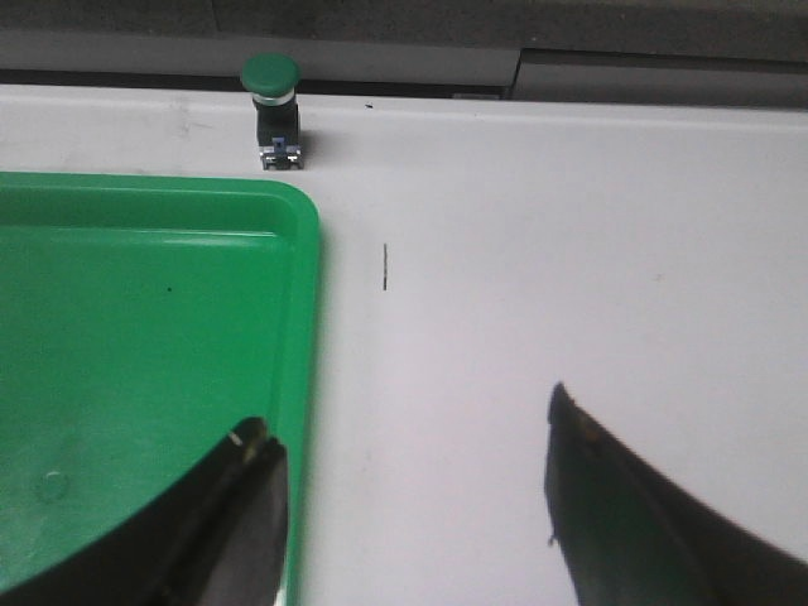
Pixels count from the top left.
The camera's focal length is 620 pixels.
Q: What's the vertical misalignment between the gripper heading and the green button, seen in the wrist cam in centimeters?
A: I'd say 6 cm up.
Q: By how much should the gripper move forward to bring its tips level with the green button in centimeters?
A: Something like 33 cm.
Q: The green button, left of the hand or right of it?
A: For the green button, it's left.
